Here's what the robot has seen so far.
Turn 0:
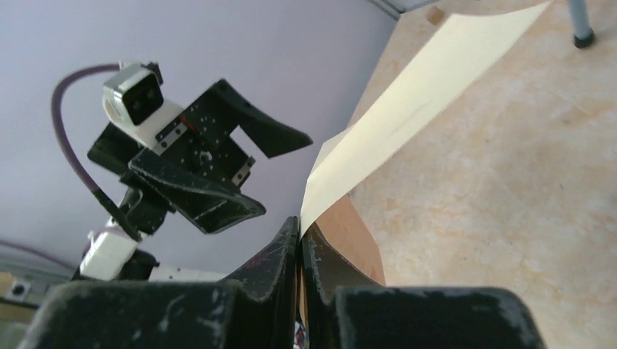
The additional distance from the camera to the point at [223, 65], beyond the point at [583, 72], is 42 cm.
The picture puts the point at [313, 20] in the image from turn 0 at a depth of 84 cm.
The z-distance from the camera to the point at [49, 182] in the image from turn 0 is 74 cm.
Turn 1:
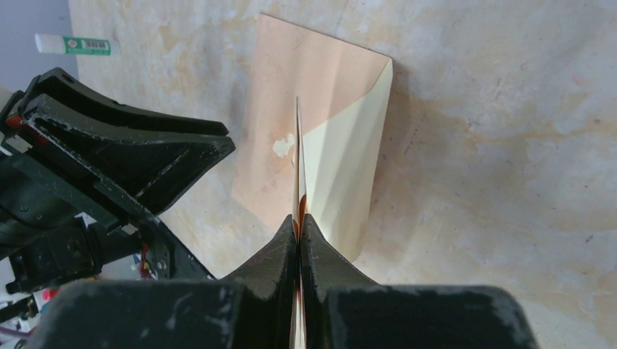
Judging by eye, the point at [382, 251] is 20 cm from the camera.
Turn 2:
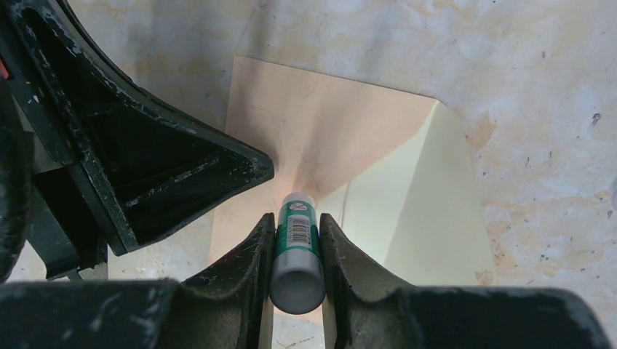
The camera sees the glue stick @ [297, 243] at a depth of 12 cm.
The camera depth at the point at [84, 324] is 3 cm.
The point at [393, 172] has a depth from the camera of 18 cm.
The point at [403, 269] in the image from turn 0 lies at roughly 51 cm from the camera.
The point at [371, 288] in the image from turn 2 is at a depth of 7 cm.
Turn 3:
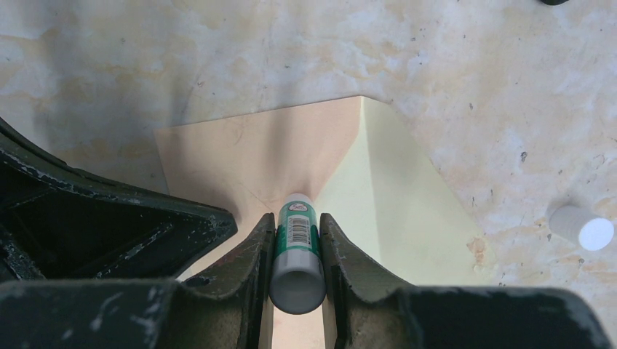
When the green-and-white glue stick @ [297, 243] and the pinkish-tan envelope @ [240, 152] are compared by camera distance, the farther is the pinkish-tan envelope.
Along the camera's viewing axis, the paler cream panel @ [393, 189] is 18 cm out.
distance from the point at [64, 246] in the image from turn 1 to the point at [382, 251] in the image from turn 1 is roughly 40 cm
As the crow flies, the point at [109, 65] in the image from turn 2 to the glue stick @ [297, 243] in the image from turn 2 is 10 cm.
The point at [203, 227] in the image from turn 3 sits 16 cm from the camera.
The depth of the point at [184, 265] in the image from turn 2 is 22 cm.
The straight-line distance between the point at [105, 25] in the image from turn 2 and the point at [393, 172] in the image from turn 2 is 18 cm.
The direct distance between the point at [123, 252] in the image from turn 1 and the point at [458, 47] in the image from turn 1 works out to 48 cm.
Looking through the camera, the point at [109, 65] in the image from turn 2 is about 12 cm away.
